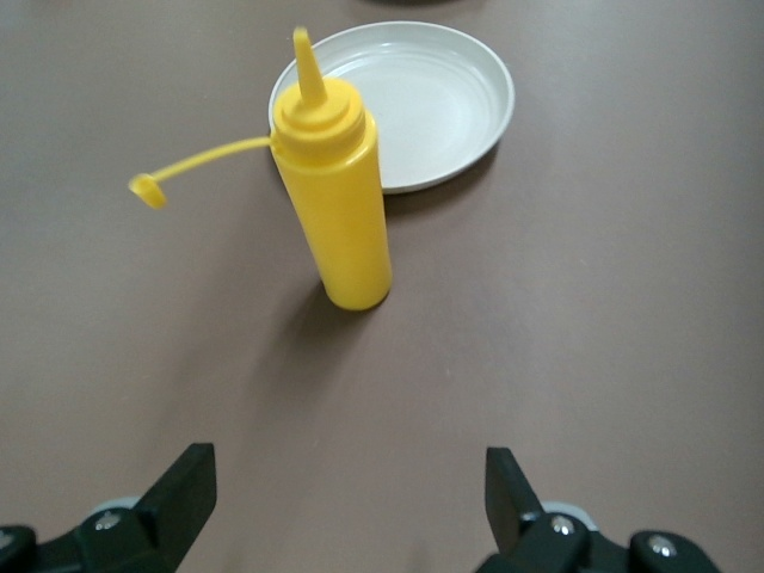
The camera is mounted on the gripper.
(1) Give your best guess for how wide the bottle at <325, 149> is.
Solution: 44 millimeters.
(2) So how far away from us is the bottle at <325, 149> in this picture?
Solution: 186 millimeters.
